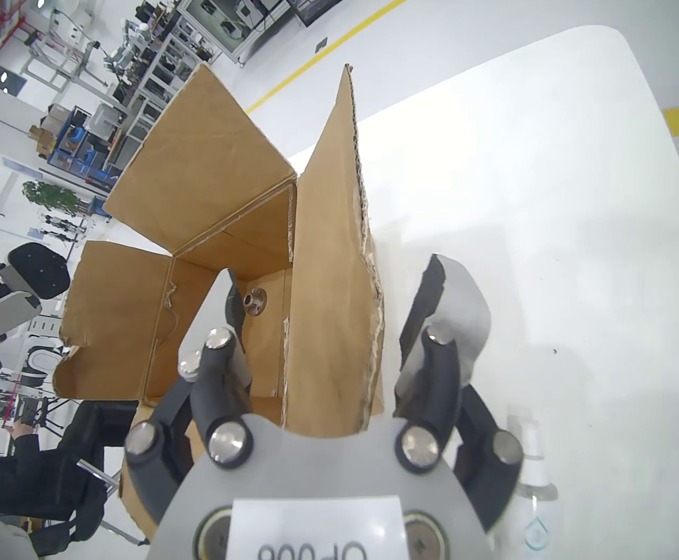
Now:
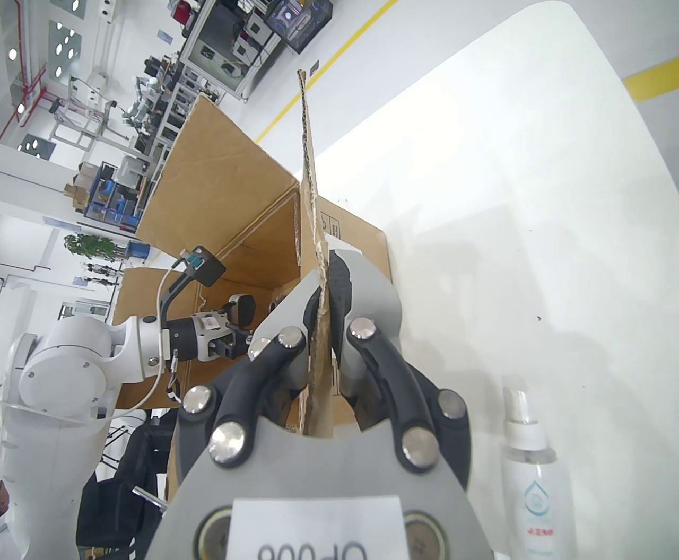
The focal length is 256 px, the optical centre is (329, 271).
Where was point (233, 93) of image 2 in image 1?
[229, 54]
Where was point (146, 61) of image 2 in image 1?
[138, 8]
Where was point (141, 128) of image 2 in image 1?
[123, 76]
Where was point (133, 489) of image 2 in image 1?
[78, 462]
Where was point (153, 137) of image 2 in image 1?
[135, 87]
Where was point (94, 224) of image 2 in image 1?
[58, 173]
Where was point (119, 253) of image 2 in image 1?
[82, 208]
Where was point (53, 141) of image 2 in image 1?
[24, 76]
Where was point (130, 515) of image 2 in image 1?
[73, 487]
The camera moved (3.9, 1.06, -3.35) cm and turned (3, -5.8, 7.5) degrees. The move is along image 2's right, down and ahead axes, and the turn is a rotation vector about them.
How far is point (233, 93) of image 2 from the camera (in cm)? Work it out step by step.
Same point in image 1: (229, 54)
Lens distortion: too large to triangulate
Estimated depth ≈ 316.5 cm
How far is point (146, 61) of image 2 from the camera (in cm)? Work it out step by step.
Same point in image 1: (138, 8)
Lens distortion: too large to triangulate
Estimated depth ≈ 427.3 cm
